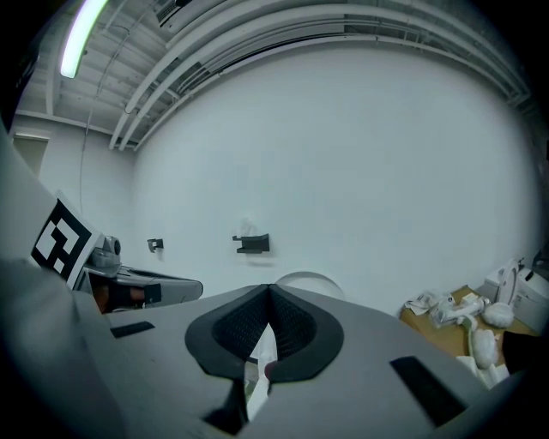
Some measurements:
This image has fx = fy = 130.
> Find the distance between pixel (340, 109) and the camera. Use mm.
The depth is 510 mm.
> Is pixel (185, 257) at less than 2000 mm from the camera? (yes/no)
Yes
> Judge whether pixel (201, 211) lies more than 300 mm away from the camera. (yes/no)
Yes
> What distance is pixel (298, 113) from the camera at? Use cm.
Close to 58.3 cm.
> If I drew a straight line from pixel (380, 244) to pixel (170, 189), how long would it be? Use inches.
I'd say 59.5 in.
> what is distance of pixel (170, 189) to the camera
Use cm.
I'd estimate 95.4 cm.
